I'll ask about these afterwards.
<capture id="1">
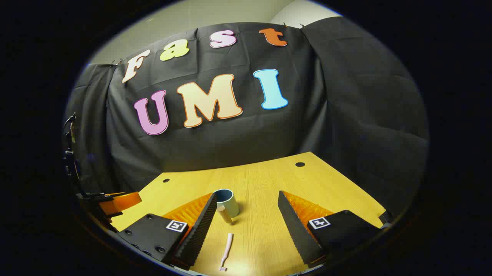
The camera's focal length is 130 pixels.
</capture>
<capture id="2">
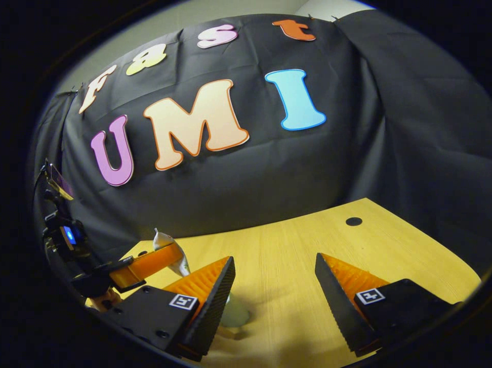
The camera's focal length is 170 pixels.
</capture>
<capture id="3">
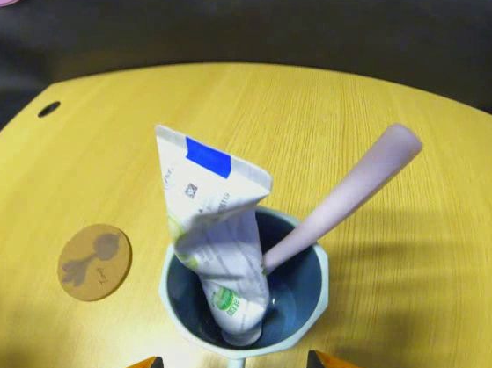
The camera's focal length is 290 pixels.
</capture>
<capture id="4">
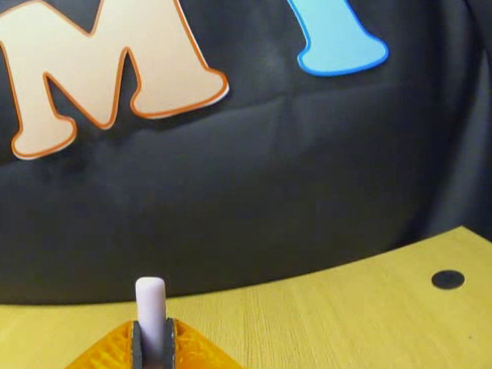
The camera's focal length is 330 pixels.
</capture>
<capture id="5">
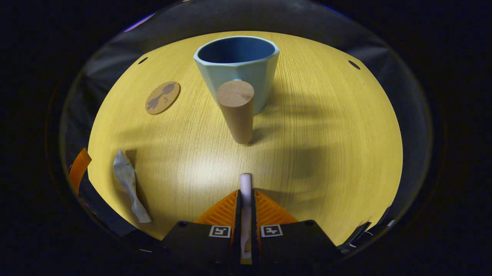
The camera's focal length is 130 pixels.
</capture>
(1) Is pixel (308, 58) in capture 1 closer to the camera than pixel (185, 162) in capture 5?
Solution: no
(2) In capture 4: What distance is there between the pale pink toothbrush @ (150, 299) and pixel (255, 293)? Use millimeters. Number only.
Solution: 402
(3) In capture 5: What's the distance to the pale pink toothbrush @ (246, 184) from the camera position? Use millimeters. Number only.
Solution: 132
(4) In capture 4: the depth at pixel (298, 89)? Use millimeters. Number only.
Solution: 478
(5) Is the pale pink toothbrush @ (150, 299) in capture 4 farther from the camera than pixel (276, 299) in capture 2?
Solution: no
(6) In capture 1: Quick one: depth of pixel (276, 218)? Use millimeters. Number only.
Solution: 300
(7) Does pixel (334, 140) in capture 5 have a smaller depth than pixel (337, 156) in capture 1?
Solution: yes
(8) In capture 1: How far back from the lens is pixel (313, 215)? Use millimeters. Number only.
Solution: 80
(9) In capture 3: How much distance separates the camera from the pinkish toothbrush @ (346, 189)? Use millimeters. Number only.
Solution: 89
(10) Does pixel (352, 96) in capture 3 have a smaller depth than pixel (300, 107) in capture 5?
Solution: no
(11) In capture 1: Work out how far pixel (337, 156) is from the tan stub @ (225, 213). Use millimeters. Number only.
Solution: 844
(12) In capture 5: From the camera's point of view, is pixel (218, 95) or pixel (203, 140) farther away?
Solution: pixel (203, 140)
